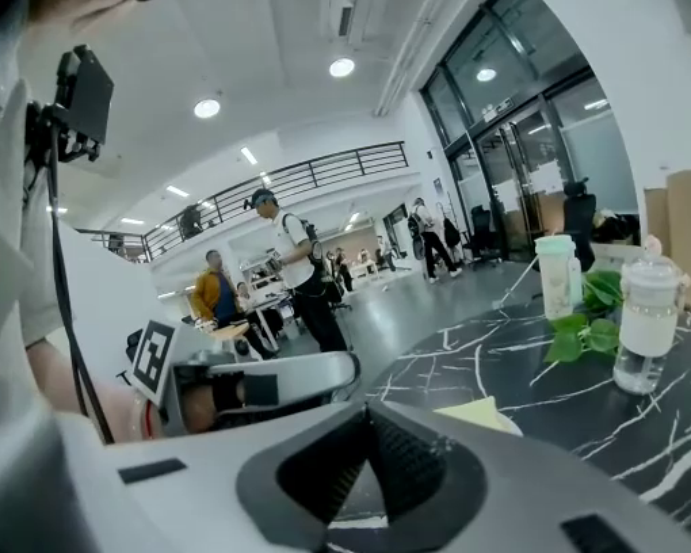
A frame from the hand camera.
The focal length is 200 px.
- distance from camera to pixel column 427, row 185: 4.57m
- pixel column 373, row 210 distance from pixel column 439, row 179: 1.76m
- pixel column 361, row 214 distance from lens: 5.10m
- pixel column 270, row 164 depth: 4.55m
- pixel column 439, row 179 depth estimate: 4.12m
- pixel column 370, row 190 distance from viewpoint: 4.76m
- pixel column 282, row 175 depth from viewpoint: 4.61m
